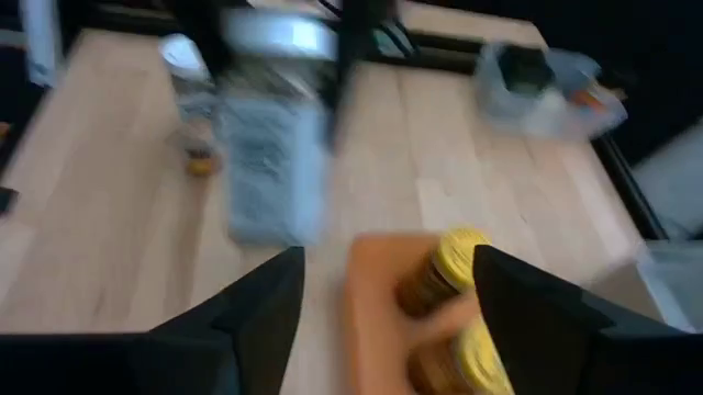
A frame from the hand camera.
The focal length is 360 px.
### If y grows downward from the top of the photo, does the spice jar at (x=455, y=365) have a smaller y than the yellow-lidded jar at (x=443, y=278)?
no

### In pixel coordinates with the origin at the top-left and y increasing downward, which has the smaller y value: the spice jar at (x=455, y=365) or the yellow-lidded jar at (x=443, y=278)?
the yellow-lidded jar

